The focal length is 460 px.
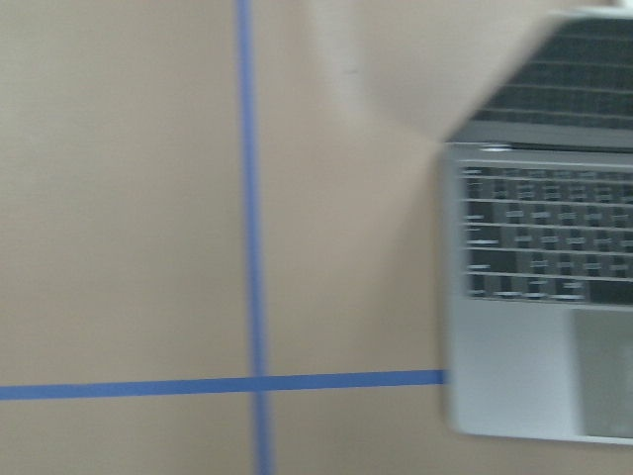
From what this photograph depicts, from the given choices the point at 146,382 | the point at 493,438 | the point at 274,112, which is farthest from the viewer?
the point at 274,112

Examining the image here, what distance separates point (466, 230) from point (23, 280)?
1.157 feet

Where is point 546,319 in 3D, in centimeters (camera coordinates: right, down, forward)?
(16.7, 5.8, 33.3)

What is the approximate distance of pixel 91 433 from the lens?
1.132 feet

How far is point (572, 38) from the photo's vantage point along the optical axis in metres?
0.21

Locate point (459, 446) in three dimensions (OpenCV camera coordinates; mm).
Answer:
(101, 147, 326)

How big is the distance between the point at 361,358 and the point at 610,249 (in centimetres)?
19.9

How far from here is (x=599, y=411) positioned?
1.047 feet

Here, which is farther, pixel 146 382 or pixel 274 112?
pixel 274 112

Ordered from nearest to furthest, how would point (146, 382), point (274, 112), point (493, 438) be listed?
point (493, 438) → point (146, 382) → point (274, 112)

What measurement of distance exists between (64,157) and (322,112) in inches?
8.61

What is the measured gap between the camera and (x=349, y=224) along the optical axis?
0.36m

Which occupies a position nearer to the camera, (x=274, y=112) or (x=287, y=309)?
(x=287, y=309)

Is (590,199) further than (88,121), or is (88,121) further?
(88,121)

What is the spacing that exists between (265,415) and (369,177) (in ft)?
0.64

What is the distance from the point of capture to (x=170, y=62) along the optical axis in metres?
0.39

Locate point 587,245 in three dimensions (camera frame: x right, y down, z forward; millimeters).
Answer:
(199, 5, 337)

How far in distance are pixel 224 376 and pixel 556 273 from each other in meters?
0.26

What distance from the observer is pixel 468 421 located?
0.33 m

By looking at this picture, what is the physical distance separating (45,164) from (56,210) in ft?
0.14

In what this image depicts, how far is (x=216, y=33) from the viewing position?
39.2cm

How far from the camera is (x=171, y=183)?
37.3 centimetres

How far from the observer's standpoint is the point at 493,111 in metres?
0.31
